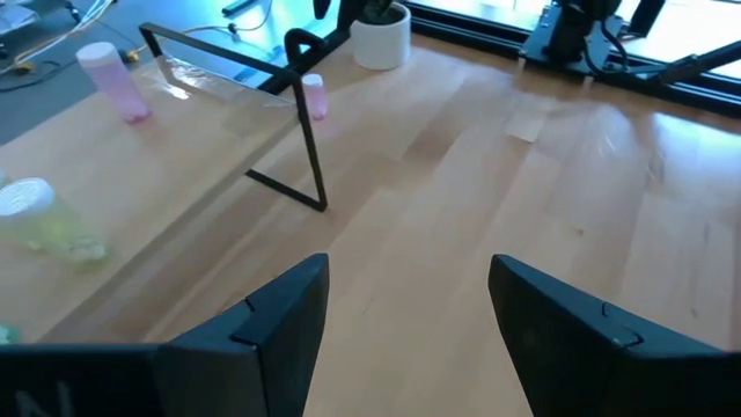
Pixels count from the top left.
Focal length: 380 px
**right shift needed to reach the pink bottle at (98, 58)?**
no

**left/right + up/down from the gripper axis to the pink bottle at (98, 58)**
left: 8.8 inches, then up: 2.7 inches

